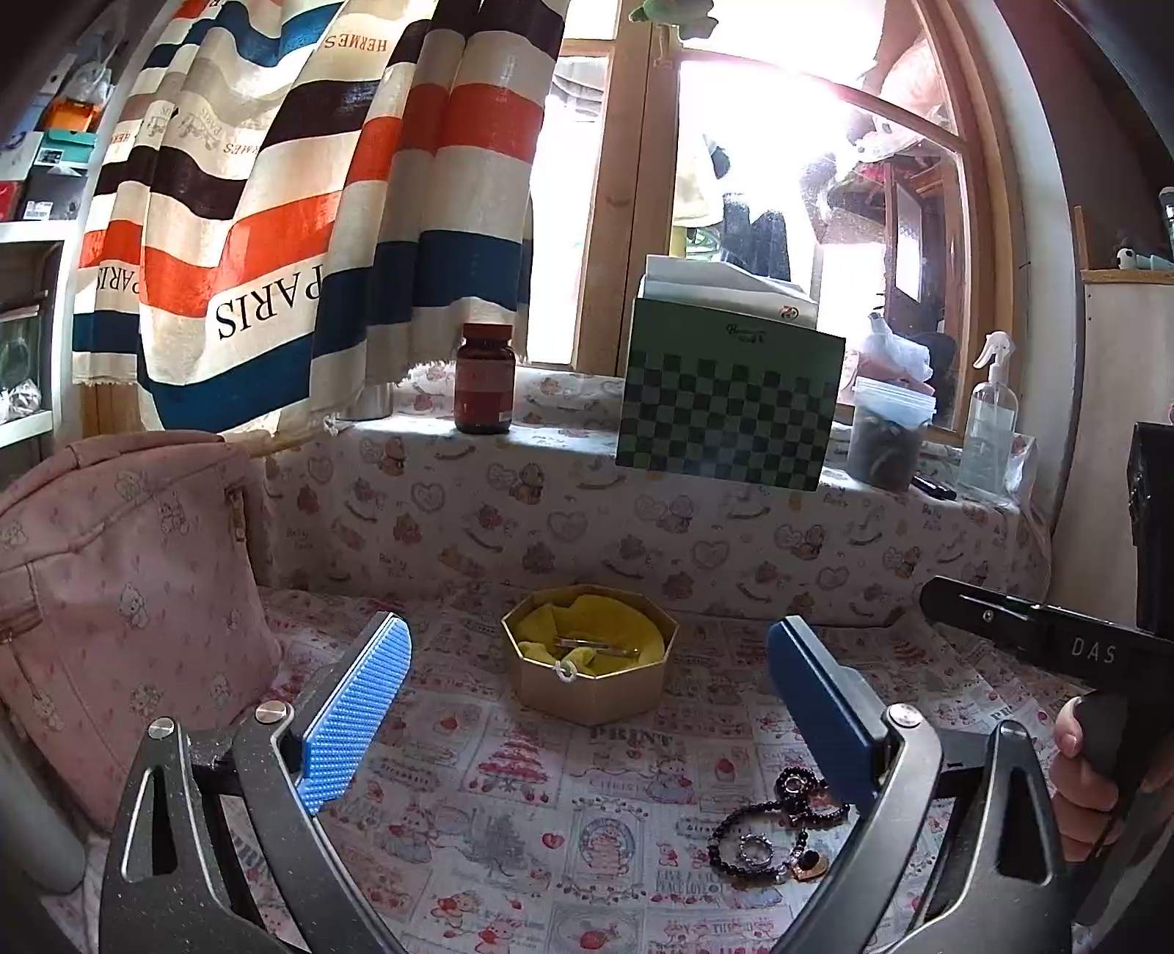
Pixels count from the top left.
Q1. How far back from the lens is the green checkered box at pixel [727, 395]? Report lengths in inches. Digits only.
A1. 13

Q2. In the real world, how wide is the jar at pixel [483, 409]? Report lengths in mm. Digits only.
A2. 54

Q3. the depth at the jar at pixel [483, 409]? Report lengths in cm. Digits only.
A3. 40

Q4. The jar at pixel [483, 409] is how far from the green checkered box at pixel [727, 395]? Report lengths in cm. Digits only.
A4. 21

